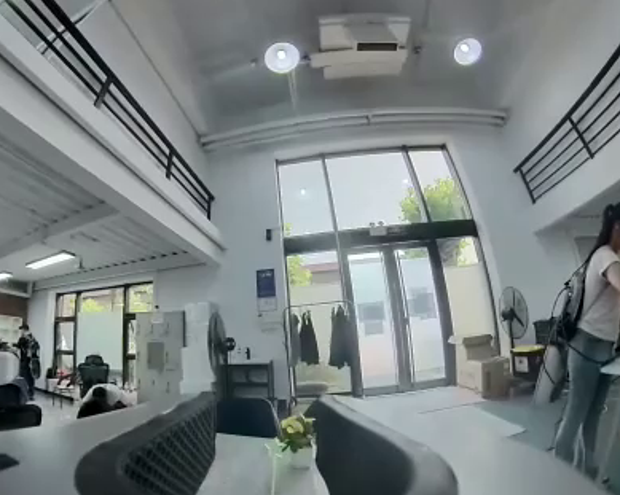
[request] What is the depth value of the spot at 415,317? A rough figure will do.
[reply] Somewhere near 362 cm.
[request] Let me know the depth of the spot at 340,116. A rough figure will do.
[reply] Somewhere near 408 cm.
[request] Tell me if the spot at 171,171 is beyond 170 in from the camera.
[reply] Nope
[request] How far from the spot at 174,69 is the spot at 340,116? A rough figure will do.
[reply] Approximately 276 cm.
